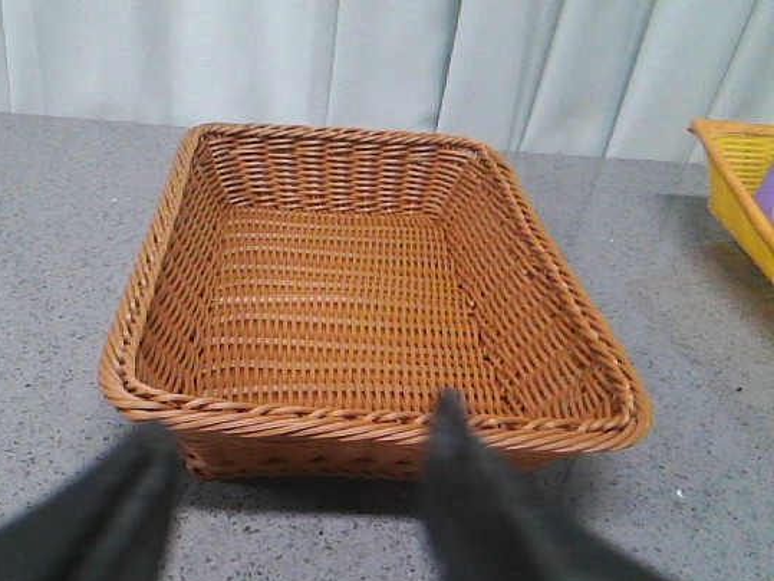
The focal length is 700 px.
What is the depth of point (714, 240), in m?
0.60
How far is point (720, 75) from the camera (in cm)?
72.0
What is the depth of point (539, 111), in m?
0.74
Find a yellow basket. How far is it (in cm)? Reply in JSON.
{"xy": [740, 147], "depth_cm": 59.5}
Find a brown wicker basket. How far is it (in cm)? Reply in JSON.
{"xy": [329, 276], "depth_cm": 48.2}
